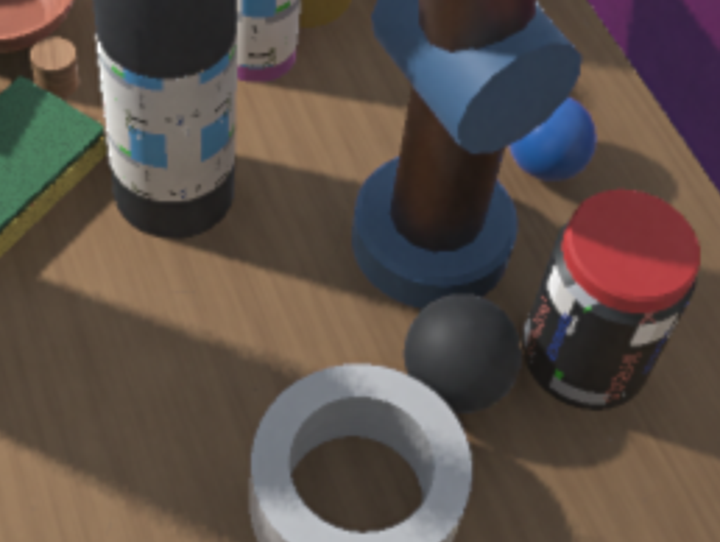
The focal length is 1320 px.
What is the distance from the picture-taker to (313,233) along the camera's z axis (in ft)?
2.712

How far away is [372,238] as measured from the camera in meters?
0.786

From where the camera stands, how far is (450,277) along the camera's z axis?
77.6 centimetres

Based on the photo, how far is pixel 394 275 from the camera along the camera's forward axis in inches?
30.71

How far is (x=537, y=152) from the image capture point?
82.6 cm

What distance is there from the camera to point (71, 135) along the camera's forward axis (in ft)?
2.684

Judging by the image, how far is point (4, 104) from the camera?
827 mm

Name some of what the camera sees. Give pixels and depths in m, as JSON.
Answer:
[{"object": "ball", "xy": [464, 353], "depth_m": 0.717}, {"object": "cylinder", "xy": [54, 65], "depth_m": 0.845}]

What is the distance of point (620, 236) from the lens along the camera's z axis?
69.4 cm
